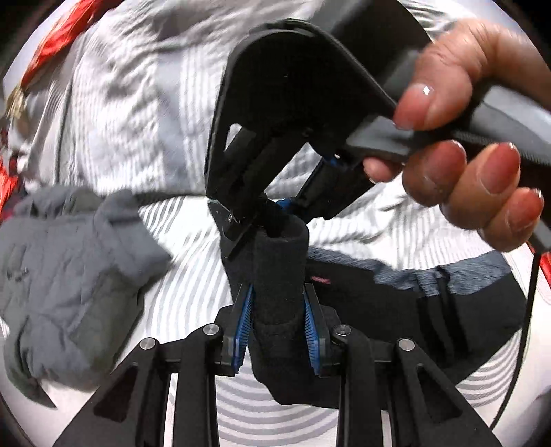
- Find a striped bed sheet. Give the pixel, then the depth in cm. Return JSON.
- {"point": [193, 268], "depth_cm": 27.7}
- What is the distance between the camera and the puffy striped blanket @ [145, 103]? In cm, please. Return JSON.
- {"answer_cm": 27.3}
